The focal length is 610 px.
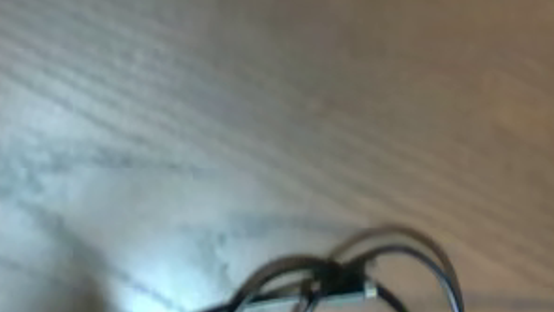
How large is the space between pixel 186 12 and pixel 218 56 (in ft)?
0.07

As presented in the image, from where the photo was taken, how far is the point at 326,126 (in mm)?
274

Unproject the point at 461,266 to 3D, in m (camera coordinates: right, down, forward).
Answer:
(0.094, 0.056, 0.306)

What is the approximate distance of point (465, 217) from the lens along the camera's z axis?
0.30 metres

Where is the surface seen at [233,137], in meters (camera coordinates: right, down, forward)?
(-0.019, -0.008, 0.271)

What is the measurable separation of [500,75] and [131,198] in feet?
0.58

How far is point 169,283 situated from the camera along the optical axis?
11.53 inches

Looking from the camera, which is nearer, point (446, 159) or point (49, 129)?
point (49, 129)

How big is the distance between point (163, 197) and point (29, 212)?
0.06 metres

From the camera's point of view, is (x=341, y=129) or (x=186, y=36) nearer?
(x=186, y=36)

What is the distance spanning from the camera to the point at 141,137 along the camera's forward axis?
0.877ft

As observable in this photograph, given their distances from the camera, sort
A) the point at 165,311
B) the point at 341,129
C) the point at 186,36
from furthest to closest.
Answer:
the point at 165,311
the point at 341,129
the point at 186,36

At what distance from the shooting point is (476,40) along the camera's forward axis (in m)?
0.27

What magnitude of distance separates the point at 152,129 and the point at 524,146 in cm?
17.4

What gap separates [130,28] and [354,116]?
0.338 feet

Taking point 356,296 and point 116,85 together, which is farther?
point 356,296

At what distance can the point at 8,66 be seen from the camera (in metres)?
0.25

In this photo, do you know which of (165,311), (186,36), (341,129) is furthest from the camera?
(165,311)

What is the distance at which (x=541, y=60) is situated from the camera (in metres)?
0.27

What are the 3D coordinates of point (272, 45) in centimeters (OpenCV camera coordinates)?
(-0.2, -4.7, 25.9)

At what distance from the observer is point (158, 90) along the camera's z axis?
0.856 feet

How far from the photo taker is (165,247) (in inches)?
11.28

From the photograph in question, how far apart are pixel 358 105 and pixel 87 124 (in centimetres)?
11.8
